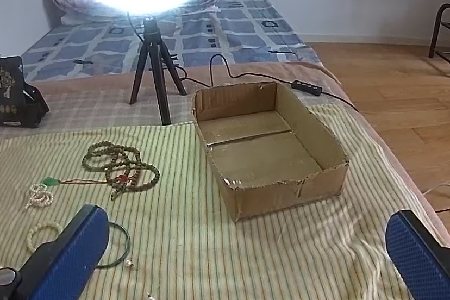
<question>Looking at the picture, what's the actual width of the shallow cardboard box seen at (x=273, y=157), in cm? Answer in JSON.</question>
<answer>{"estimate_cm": 18.8}</answer>
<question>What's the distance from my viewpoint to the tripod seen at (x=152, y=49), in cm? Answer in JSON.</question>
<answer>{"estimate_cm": 59.0}</answer>
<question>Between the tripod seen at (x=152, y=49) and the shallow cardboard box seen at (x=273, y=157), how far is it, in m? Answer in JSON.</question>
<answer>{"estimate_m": 0.290}</answer>
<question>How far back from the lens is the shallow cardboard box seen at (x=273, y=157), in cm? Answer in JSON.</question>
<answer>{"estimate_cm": 52.1}</answer>
